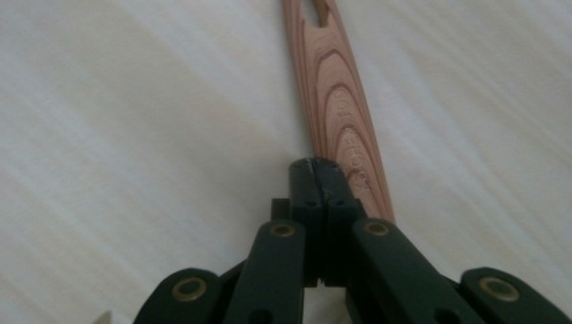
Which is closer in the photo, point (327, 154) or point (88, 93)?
point (327, 154)

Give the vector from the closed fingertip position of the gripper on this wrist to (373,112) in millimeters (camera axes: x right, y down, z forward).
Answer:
(28, -27, 12)

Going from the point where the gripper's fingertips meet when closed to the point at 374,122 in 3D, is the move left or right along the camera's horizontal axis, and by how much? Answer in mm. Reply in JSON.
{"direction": "right", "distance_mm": 29}

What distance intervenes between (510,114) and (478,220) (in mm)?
48

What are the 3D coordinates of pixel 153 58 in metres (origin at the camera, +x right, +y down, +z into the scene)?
(-0.055, -0.043, 0.122)

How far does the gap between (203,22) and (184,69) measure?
0.021 m

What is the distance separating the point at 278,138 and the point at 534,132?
0.364 feet

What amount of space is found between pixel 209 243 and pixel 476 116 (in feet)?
0.420

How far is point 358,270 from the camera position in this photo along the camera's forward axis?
7.0 cm

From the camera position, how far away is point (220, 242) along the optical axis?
5.04 inches

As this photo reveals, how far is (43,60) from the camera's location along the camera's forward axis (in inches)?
4.80

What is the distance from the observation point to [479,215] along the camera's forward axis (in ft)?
0.422

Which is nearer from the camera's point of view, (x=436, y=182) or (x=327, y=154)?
(x=327, y=154)

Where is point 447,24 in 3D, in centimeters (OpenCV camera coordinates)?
(6.8, -5.7, 12.2)

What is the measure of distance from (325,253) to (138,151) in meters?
0.092

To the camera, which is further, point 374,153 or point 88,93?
point 88,93

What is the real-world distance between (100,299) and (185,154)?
2.99 inches

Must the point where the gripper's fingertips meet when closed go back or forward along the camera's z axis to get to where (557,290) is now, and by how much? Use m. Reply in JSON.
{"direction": "forward", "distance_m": 0.019}

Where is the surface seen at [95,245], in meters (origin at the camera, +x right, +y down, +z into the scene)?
(-0.084, 0.037, 0.128)

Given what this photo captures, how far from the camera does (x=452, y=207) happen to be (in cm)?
12.8

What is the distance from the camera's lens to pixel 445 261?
13.0cm

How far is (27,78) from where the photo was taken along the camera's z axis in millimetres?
122

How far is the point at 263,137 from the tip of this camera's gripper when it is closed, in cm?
2.8

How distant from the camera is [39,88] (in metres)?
0.123

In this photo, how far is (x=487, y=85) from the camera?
0.124 metres
